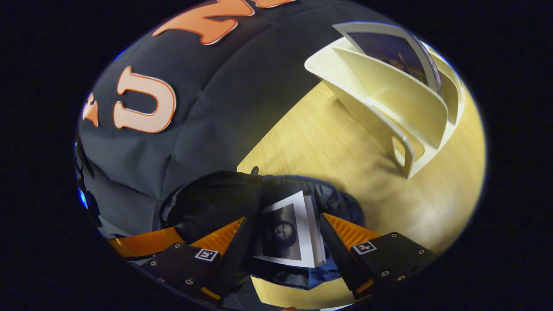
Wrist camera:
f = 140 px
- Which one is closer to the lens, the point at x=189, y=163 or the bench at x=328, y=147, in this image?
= bench at x=328, y=147
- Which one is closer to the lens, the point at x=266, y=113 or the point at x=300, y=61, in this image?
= point at x=300, y=61
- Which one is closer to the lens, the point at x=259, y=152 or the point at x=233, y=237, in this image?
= point at x=233, y=237
